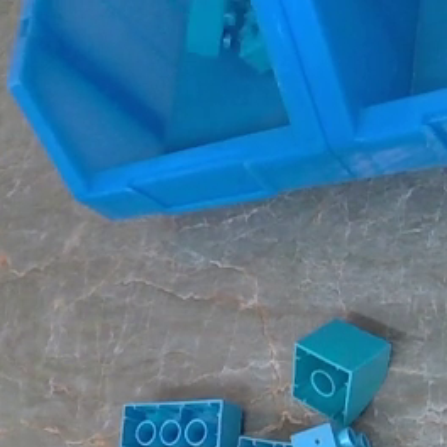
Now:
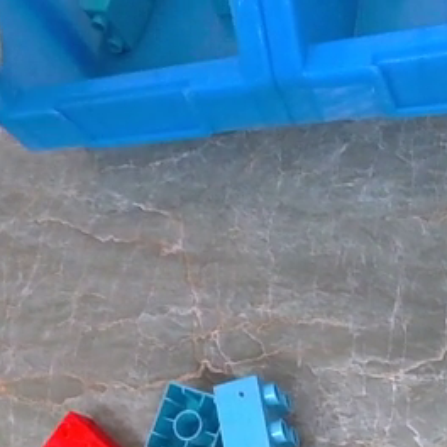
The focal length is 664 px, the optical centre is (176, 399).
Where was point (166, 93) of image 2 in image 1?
[228, 166]
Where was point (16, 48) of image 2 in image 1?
[90, 132]
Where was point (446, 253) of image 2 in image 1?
out of view
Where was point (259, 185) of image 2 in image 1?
[328, 236]
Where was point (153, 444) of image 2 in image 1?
out of view
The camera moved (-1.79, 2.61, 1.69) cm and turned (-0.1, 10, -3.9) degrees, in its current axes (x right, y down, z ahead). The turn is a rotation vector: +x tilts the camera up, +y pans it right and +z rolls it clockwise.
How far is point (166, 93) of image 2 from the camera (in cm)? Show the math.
Match in image 1: (228, 166)
Lens distortion: small
With the camera's turn undone = (228, 166) rotated by (0.1, -10, 3.9) degrees = (128, 165)
Shift in y = 165 − 93 = 72 px
Pixels from centre = 165 − 399 = -234 px
Depth = (focal length × move down − pixels from centre × move ahead) ÷ shift = (664 × 2.61 − (-234) × 1.69) ÷ 72 = (1733.04 − (-395.46)) ÷ 72 = 2128.5 ÷ 72 = 29.6 cm
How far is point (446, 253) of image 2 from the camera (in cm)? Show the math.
Match in image 1: out of view, so can't triangulate
Depth ≈ 27.7 cm
